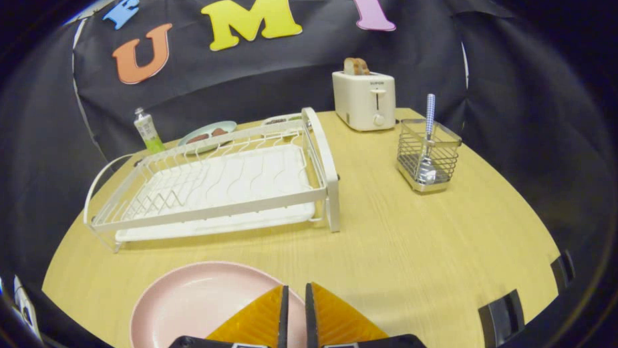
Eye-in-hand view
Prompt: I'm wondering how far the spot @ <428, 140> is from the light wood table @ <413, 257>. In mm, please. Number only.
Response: 187

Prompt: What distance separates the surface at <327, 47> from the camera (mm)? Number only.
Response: 655

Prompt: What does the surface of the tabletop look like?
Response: It has a light, yellowish wood-grain look.

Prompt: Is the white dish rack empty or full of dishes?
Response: Mostly empty

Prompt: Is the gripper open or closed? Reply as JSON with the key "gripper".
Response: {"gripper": "closed"}

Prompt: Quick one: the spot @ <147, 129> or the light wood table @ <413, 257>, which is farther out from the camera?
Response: spot @ <147, 129>

